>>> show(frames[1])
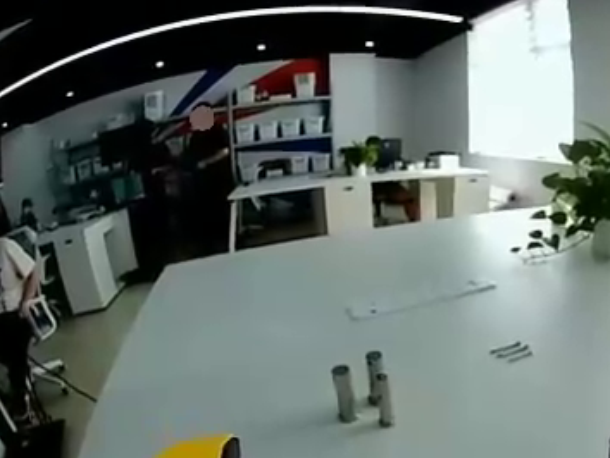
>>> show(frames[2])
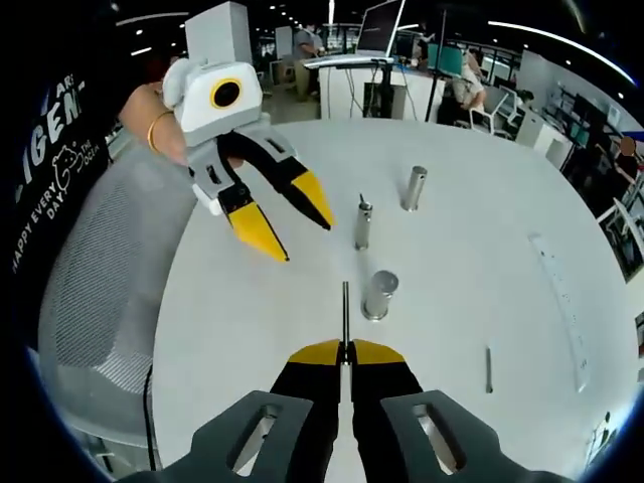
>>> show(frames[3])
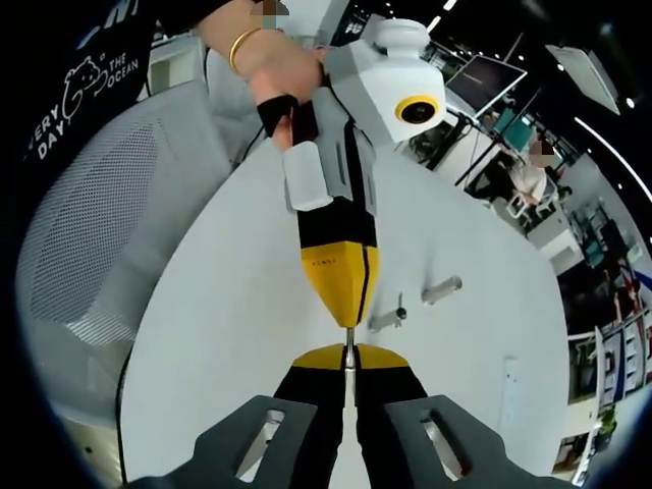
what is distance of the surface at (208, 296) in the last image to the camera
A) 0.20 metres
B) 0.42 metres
A)
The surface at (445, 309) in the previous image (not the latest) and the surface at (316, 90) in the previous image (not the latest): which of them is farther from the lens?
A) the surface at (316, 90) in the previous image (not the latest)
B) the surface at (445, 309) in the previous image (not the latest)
A)
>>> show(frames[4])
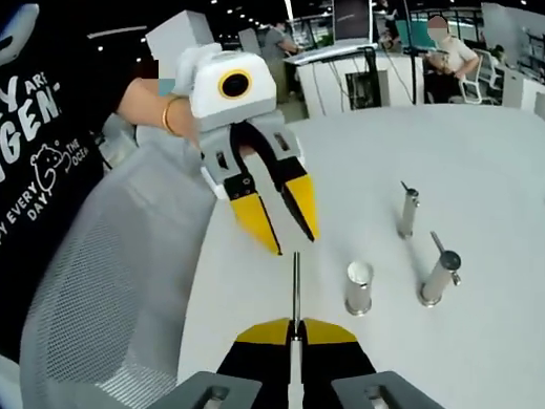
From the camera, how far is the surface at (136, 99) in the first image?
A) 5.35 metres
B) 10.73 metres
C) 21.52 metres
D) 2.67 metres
A)
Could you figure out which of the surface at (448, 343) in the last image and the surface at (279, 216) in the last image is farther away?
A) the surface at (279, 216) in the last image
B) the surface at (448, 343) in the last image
A)
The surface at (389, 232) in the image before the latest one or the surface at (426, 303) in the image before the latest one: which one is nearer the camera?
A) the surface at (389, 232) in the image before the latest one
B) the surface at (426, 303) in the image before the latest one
B)
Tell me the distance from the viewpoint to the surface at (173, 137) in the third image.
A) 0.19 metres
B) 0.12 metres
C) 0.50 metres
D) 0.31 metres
A)
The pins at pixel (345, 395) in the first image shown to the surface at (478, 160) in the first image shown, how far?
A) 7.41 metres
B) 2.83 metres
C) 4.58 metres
C)
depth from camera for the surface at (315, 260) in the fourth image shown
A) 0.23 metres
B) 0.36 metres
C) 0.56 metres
A)
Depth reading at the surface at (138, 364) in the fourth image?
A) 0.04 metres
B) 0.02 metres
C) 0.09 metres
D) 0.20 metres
D)
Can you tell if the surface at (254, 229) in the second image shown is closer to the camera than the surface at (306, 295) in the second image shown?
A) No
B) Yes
B)
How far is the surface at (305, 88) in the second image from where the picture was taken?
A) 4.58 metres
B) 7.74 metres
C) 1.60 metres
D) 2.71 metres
D)
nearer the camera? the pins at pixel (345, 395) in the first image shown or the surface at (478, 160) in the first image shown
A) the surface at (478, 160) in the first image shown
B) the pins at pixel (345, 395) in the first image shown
B)
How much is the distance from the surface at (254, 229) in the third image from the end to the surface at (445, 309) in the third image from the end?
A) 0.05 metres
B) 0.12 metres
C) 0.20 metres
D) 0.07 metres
C)
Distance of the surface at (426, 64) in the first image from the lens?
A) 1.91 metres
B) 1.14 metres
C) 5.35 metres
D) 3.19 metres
C)
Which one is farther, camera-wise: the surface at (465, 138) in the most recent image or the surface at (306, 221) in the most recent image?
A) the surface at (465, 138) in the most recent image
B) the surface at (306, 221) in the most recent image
A)
